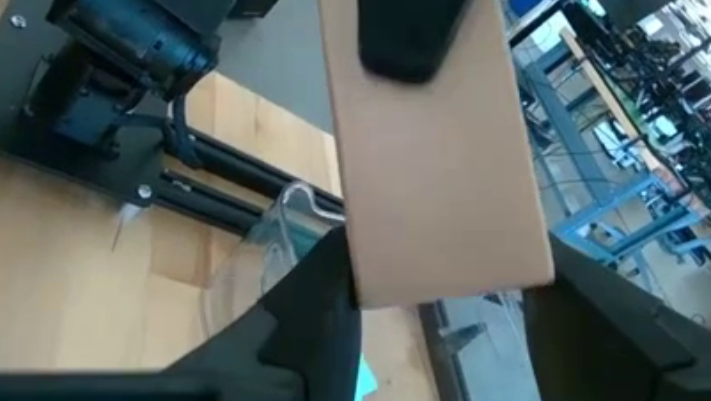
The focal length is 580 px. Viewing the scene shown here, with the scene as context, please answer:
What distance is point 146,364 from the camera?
1.165 ft

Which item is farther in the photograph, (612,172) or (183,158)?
(612,172)

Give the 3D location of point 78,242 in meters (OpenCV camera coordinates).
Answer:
(-0.174, 0.026, 0.370)

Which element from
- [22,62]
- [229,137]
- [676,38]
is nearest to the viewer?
[22,62]

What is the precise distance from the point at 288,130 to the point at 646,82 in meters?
3.209

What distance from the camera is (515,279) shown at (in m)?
0.092

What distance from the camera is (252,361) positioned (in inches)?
2.53

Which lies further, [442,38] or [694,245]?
[694,245]

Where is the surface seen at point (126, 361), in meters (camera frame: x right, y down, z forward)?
(-0.134, 0.094, 0.348)

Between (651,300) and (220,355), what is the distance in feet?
0.186

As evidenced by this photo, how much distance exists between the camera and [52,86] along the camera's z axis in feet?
1.180

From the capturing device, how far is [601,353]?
71 mm

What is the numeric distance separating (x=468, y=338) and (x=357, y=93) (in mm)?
506

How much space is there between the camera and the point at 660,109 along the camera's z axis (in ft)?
10.506

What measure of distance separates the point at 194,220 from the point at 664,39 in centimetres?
385.2

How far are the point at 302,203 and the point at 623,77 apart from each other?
3.324m

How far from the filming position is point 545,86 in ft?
10.813

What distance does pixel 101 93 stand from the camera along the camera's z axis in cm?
37.4

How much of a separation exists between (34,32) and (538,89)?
10.576ft

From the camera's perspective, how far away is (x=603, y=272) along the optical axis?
0.285 ft

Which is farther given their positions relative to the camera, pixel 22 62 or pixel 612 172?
pixel 612 172

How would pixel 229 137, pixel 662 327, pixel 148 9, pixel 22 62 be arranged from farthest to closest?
pixel 229 137
pixel 22 62
pixel 148 9
pixel 662 327

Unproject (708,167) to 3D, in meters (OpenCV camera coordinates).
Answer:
(1.955, -0.181, 3.085)
